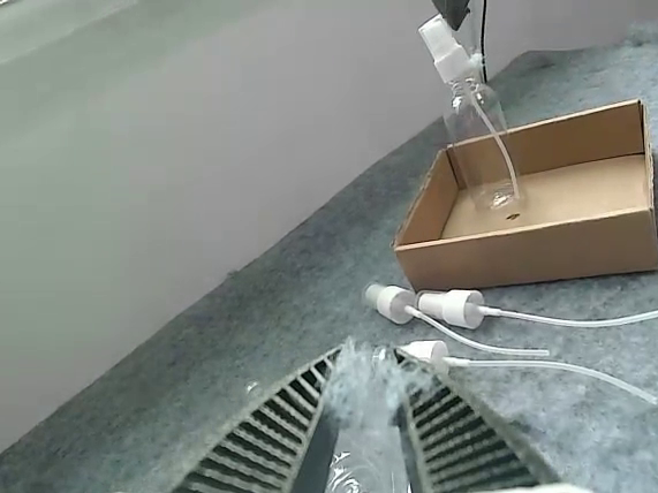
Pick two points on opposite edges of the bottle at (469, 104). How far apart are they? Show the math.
Real span ≈ 13.6 cm
Opposite edges: (451, 31), (495, 208)
Apparent span = √((495 − 451)² + (208 − 31)²) = 182 px
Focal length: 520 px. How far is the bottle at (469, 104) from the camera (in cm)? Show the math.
Distance = focal length × real span ÷ apparent span = 520 × 13.6 ÷ 182 = 38.9 cm
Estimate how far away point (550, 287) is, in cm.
32.1
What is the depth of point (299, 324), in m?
0.403
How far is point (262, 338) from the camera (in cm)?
40.9
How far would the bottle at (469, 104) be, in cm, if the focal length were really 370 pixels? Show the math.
Distance = focal length × real span ÷ apparent span = 370 × 13.6 ÷ 182 = 27.6 cm
